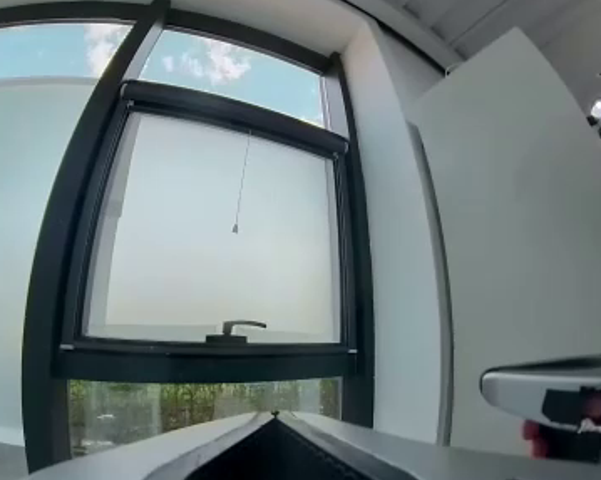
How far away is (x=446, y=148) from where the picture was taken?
66.5 cm

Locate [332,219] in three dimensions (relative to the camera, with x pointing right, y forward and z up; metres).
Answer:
(0.120, 0.971, 0.077)

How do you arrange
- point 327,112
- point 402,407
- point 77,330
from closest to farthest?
point 77,330, point 402,407, point 327,112

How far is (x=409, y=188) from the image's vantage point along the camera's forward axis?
77.3cm

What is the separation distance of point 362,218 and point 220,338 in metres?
0.64

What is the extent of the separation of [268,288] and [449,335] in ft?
1.73

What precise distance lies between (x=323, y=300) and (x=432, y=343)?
385mm

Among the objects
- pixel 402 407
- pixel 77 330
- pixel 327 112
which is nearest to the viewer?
pixel 77 330

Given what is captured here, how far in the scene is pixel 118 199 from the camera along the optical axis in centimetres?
63.9

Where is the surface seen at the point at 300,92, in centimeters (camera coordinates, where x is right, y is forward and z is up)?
(1.1, 121.1, 72.7)

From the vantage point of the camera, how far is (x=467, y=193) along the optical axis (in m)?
0.58

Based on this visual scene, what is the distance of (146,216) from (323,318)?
0.65 m

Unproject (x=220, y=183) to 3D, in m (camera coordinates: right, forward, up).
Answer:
(-0.260, 0.818, 0.194)

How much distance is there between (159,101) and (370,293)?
0.92 m

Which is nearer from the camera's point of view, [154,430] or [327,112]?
[154,430]

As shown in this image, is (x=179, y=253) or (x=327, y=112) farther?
(x=327, y=112)

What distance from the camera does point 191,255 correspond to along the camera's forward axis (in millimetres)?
693

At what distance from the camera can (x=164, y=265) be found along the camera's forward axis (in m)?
0.65

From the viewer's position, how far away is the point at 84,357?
16.48 inches

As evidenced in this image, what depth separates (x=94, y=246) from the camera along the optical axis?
54.3 centimetres

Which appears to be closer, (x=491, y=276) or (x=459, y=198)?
(x=491, y=276)

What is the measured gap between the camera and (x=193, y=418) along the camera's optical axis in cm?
54.7

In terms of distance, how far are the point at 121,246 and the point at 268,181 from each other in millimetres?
534
